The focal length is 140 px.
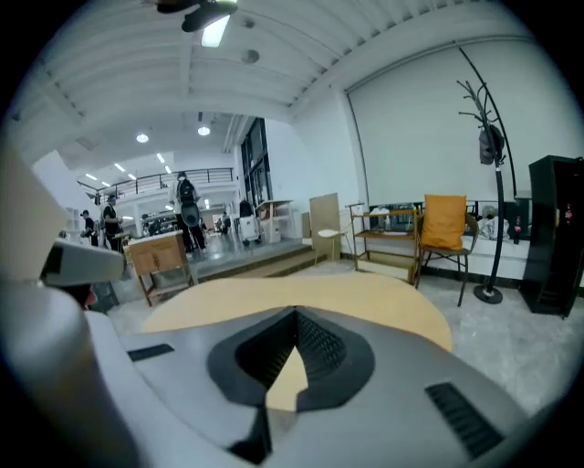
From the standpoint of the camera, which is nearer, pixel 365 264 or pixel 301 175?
pixel 365 264

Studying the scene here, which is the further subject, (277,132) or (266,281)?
(277,132)

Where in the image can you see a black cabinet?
[557, 232]

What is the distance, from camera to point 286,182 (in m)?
2.924

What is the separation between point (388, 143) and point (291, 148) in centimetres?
187.5

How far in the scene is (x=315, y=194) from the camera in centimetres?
229.6

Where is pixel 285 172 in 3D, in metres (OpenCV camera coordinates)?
(-0.216, -1.465, 2.916)

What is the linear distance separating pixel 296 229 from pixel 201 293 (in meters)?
2.252

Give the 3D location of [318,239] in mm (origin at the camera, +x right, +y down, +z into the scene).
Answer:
(414, 25, 2338)

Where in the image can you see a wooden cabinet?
[161, 260]

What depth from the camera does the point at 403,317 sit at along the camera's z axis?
10.91 inches

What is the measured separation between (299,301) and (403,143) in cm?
195.8

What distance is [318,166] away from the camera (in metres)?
2.117

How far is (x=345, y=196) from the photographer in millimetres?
1822

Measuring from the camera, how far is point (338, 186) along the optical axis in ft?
6.185

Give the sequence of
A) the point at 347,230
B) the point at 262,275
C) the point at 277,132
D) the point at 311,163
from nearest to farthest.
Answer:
the point at 262,275, the point at 347,230, the point at 311,163, the point at 277,132

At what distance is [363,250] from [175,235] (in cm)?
228.1

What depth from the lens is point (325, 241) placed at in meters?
2.224

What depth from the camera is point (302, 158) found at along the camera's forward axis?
236.8cm
